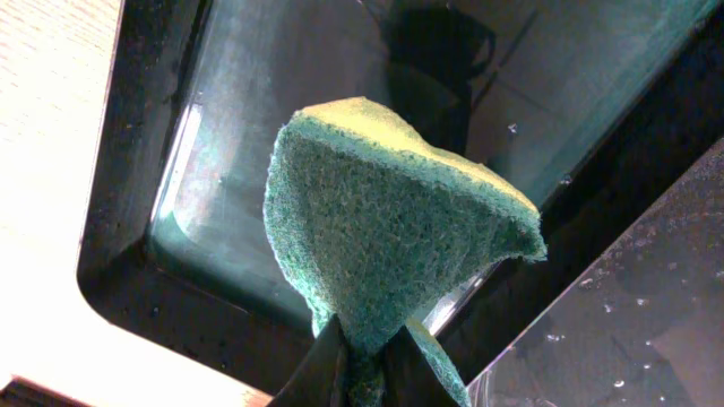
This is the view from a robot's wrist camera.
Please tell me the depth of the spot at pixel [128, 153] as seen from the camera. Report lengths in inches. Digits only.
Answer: 6.1
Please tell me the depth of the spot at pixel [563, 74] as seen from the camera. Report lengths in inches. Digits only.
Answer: 5.8
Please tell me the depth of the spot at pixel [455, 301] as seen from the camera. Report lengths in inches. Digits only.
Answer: 8.0
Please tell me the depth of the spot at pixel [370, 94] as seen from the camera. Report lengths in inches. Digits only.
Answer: 6.3
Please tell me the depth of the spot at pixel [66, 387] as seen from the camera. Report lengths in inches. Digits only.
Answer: 11.0
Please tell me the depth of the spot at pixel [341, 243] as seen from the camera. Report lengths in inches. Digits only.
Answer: 3.1
